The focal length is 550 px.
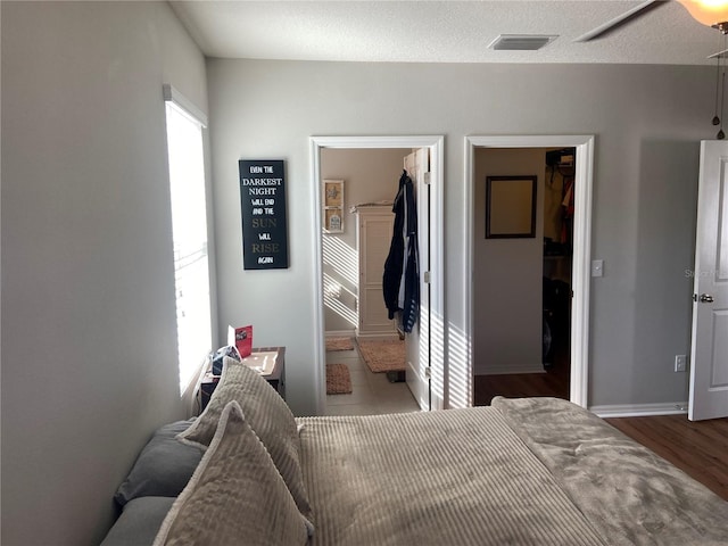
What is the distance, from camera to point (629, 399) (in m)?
4.06

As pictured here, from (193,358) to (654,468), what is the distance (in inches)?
88.2

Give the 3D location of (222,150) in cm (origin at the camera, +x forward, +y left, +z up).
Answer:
(360, 92, 80)

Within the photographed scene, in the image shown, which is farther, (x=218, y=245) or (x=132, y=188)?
(x=218, y=245)

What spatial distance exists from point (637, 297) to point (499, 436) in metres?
2.31

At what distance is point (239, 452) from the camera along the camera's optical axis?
1.42m

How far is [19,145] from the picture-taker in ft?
3.85

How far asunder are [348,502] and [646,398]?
3155 millimetres

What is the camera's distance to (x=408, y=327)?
441cm

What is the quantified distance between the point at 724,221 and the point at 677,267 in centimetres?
43

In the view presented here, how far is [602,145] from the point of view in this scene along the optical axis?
3855mm

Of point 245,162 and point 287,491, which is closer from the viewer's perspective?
point 287,491

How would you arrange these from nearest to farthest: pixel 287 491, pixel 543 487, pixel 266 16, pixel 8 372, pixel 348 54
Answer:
pixel 8 372 → pixel 287 491 → pixel 543 487 → pixel 266 16 → pixel 348 54

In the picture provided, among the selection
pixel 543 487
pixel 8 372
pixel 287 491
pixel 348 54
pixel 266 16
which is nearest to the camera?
pixel 8 372

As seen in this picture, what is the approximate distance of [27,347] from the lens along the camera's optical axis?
1.17 m

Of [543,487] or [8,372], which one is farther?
[543,487]

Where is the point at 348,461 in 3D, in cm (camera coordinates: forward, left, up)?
(206, 6, -70)

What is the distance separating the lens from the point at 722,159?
3783 mm

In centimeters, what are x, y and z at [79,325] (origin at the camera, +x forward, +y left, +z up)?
(144, 75, -14)

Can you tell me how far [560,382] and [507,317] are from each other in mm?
712

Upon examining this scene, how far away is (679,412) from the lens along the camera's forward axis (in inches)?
161

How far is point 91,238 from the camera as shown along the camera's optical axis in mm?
1550

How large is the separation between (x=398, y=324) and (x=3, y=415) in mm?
4177
